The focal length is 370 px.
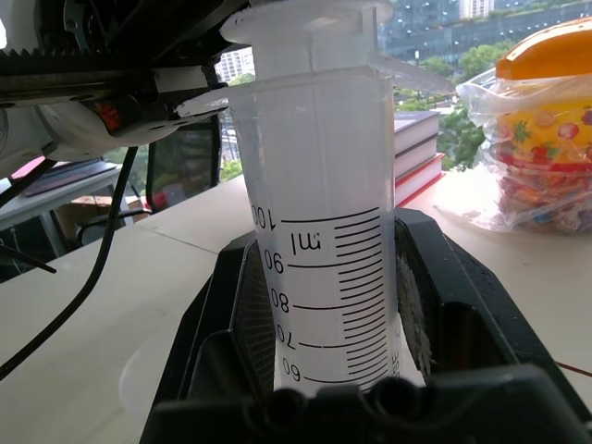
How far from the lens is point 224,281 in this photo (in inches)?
2.90

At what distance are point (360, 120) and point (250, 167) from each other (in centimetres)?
2.5

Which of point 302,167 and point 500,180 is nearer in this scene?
point 302,167

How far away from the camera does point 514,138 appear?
0.337 meters

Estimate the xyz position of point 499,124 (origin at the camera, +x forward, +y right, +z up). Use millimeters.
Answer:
(343, 196, 91)

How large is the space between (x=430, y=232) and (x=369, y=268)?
15 millimetres

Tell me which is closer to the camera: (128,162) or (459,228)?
(128,162)

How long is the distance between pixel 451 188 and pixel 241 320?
1.561ft

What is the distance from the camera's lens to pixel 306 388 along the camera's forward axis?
92 millimetres

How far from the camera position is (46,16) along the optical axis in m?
0.100

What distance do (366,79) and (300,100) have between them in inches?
0.52

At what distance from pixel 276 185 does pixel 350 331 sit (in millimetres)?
38

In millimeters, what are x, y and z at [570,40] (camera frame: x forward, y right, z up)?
(311, 240, 156)

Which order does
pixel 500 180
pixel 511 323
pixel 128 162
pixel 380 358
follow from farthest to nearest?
pixel 500 180
pixel 128 162
pixel 380 358
pixel 511 323

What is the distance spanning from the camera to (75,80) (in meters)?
0.090

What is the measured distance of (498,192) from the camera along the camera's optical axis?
38.3 cm

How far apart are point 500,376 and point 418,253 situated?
2.5cm

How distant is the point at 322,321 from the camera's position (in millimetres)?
83

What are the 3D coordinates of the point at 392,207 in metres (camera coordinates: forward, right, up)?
(0.082, 0.023, 0.003)

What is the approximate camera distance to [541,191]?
346 mm

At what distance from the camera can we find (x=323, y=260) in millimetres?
79

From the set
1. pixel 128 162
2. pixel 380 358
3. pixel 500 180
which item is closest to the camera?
pixel 380 358

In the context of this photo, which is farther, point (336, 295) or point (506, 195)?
point (506, 195)
